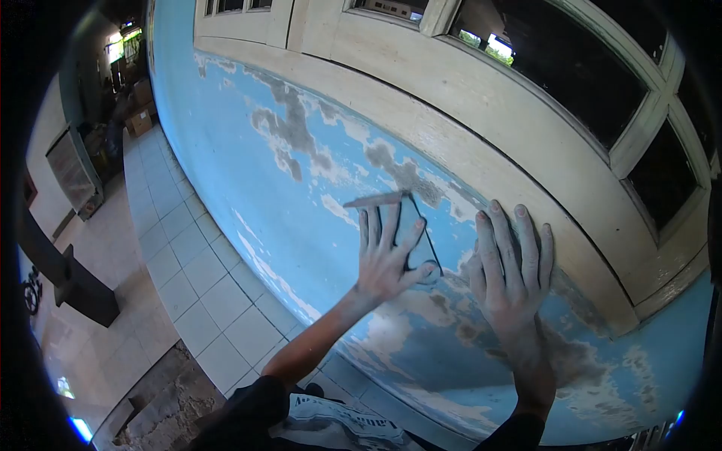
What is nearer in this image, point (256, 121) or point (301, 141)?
point (301, 141)

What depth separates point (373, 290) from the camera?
0.339 m

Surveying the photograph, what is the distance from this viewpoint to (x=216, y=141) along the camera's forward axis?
0.619 m

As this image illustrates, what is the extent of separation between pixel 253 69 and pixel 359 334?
0.768 m

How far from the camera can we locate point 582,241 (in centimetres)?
14.0

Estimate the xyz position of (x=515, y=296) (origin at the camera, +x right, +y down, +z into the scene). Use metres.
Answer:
(0.142, 0.065, 0.172)

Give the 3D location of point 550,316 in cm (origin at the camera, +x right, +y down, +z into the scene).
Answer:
(23.4, 11.2, 19.8)

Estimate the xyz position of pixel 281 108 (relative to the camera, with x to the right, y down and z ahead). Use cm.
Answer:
(-12.8, -18.4, 31.7)

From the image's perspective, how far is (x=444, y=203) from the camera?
232 millimetres

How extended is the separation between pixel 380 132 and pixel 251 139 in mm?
337

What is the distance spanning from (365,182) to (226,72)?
41.7cm

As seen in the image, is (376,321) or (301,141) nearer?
(301,141)

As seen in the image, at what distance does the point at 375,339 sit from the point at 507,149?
24.68 inches

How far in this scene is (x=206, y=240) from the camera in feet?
5.071

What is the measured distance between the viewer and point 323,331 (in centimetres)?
33.3

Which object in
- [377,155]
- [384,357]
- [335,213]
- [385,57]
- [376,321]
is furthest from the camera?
[384,357]

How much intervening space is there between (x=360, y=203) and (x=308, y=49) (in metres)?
0.215

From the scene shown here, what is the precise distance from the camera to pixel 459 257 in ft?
0.845

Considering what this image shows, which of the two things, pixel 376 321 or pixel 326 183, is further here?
pixel 376 321

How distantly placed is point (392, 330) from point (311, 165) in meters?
0.416

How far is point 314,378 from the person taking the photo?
3.803 ft

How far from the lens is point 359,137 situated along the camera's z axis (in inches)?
10.08

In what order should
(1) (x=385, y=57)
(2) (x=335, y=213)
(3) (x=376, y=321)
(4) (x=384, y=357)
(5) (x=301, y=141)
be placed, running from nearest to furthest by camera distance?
(1) (x=385, y=57) < (5) (x=301, y=141) < (2) (x=335, y=213) < (3) (x=376, y=321) < (4) (x=384, y=357)
